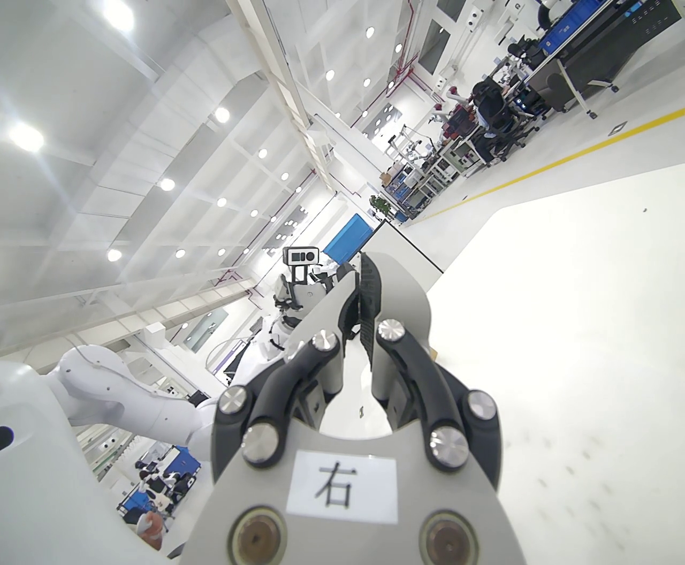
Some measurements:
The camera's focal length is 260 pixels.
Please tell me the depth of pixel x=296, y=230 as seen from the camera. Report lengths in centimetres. It's roughly 723.1 cm from the lens.
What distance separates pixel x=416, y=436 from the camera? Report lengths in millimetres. The depth is 68 mm.
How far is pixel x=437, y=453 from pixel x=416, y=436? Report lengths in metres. ~0.007 m
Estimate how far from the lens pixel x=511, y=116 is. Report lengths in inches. Around 150.5 in.
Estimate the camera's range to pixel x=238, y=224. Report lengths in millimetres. 6415 mm or so.
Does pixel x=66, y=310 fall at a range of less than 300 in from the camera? yes
